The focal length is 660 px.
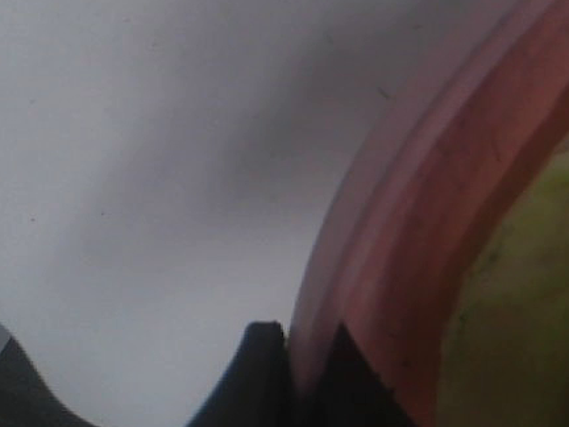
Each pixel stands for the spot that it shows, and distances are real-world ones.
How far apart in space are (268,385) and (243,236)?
150 mm

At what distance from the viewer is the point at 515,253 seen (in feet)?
0.425

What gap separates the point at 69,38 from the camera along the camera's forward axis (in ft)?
0.669

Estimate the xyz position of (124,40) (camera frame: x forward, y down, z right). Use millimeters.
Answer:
(208, -55, -51)

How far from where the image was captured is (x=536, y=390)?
0.450ft

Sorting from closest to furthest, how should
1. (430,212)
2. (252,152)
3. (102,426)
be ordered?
(430,212) < (252,152) < (102,426)

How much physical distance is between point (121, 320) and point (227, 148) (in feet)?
0.243

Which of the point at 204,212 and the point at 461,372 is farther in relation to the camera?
the point at 204,212

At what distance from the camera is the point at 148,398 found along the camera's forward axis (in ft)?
0.835

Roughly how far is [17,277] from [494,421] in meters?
0.162

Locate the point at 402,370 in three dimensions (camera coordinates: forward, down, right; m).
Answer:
(0.131, 0.031, 0.023)

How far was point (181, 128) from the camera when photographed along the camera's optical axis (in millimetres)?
222

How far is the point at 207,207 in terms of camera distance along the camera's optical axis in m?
0.234

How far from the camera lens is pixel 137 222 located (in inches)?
9.03

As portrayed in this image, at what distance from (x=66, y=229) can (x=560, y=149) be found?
0.161 m

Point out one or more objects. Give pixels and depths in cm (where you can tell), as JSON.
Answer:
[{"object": "round pink plate", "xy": [461, 145]}, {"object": "sandwich", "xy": [556, 303], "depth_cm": 13.3}]

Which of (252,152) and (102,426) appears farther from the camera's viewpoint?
(102,426)

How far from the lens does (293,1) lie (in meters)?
0.217
